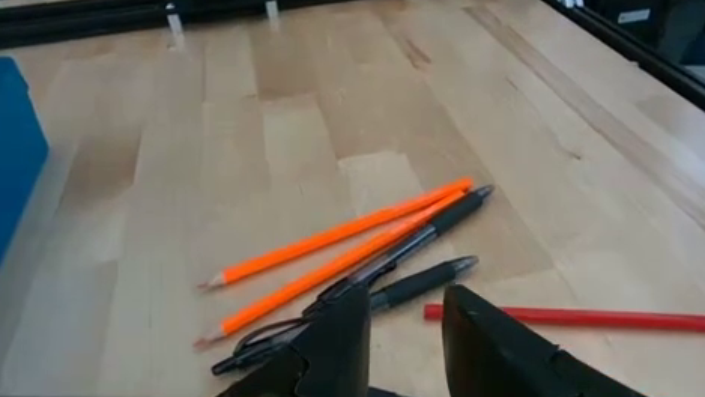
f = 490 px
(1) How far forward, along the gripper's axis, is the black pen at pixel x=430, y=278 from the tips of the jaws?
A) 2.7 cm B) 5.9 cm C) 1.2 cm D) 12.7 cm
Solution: D) 12.7 cm
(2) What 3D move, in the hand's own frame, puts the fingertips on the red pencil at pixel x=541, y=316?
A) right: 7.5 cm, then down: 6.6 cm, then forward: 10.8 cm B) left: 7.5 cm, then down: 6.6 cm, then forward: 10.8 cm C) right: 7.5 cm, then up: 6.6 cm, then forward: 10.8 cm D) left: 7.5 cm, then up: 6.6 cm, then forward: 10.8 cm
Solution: A) right: 7.5 cm, then down: 6.6 cm, then forward: 10.8 cm
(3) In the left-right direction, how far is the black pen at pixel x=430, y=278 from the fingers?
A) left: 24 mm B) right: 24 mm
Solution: B) right: 24 mm
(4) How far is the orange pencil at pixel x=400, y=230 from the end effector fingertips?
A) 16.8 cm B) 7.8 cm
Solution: A) 16.8 cm
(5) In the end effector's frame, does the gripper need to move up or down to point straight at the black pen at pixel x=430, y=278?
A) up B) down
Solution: B) down
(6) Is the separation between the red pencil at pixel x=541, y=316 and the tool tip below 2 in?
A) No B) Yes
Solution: A) No
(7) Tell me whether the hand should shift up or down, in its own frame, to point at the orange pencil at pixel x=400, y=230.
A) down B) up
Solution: A) down
